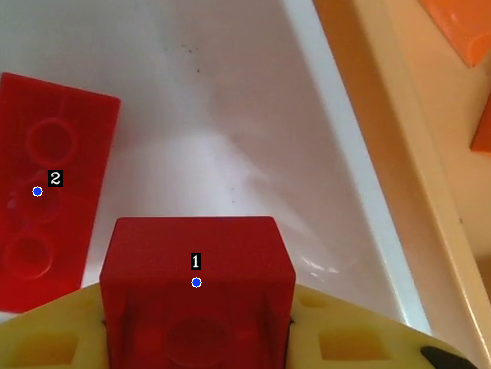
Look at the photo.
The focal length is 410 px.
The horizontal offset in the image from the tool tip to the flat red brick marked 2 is 0.04 meters to the left.
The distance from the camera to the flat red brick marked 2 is 0.11 meters.
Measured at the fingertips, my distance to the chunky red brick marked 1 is 0.03 meters.
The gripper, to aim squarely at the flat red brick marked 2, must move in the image up.
